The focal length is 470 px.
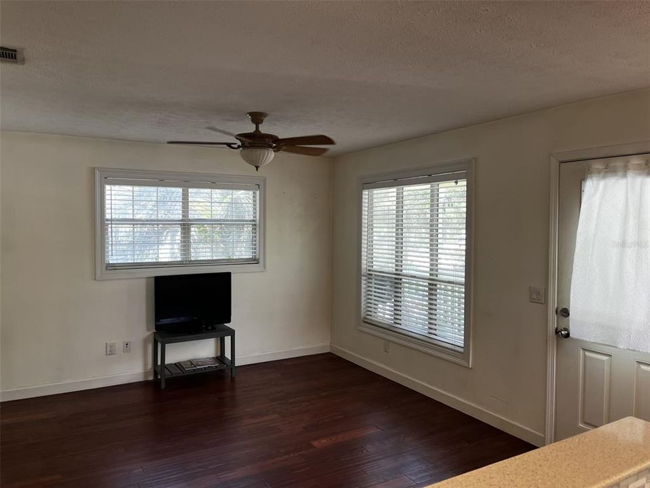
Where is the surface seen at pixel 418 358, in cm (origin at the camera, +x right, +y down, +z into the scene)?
(91, 112, 455)

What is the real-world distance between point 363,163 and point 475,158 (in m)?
1.62

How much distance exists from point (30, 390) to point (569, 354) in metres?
4.59

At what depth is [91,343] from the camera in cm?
459

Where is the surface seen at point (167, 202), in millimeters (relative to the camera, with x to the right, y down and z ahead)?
(-1653, -430, 4910)

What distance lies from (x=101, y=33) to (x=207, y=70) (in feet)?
1.89

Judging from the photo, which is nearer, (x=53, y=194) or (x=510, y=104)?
(x=510, y=104)

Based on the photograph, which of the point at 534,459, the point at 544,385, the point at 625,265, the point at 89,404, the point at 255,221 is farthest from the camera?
the point at 255,221

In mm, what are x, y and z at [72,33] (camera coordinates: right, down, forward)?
(-1087, -906, 2016)

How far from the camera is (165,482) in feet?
9.55

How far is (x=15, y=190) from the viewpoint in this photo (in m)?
4.23

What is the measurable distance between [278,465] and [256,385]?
162 cm

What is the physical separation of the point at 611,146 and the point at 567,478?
245 centimetres

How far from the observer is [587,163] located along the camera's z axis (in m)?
3.08

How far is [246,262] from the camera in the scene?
5.38m

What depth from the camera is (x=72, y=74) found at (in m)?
2.58

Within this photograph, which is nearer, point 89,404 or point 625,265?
point 625,265

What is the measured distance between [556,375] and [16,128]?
15.7ft

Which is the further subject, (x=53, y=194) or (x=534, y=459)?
(x=53, y=194)

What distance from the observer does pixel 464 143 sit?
13.1 ft

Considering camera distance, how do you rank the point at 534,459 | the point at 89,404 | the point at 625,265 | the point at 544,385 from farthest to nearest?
the point at 89,404, the point at 544,385, the point at 625,265, the point at 534,459

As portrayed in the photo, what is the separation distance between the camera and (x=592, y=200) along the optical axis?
3029mm

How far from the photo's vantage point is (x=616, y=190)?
290 centimetres
